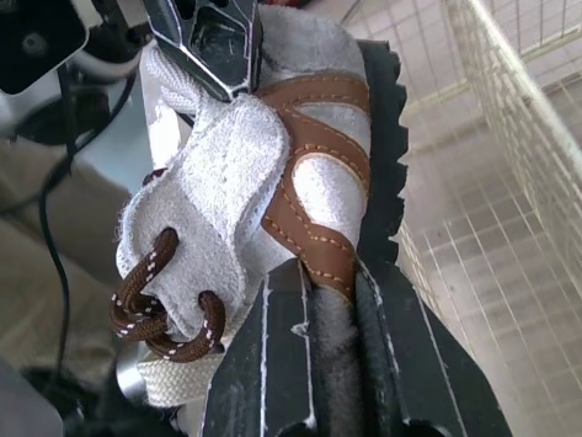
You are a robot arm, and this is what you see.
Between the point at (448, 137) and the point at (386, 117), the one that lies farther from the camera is the point at (448, 137).
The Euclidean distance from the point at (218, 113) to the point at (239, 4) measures 3 cm.
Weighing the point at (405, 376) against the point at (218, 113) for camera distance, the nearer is the point at (405, 376).
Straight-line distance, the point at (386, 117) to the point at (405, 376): 9 cm.
